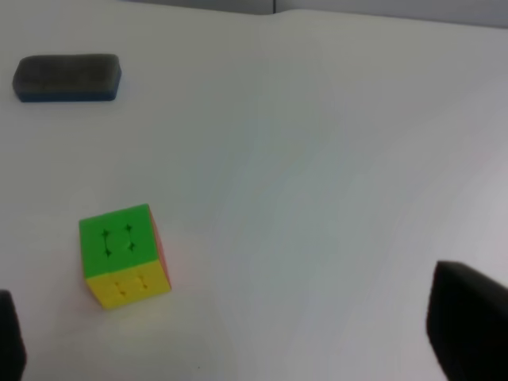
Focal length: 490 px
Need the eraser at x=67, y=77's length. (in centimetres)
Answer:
11.6
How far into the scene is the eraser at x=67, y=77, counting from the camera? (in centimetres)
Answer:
54.3
